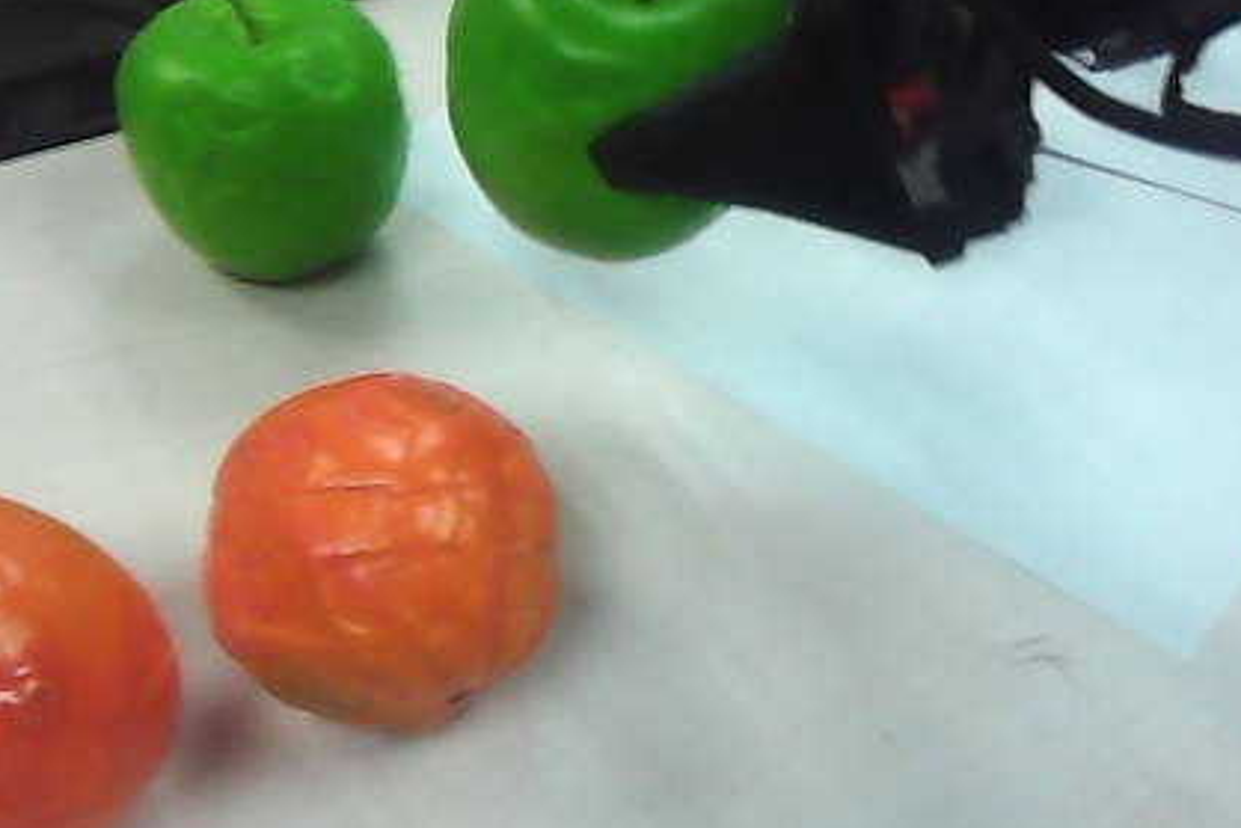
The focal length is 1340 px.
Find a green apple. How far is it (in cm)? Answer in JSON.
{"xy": [256, 90], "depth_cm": 35.2}
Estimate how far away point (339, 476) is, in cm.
26.0
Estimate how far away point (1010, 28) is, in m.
0.23
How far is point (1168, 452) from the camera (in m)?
0.38
